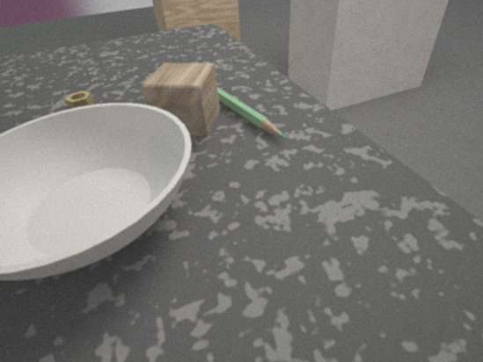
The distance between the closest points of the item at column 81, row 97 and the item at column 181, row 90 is 8.0 cm.
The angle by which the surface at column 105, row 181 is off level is 0 deg.
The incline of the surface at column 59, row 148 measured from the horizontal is 51 deg.
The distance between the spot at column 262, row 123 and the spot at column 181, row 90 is 6.3 cm.
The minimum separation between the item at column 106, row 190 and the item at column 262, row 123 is 6.8 cm.
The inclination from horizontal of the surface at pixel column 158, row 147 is 51 deg.
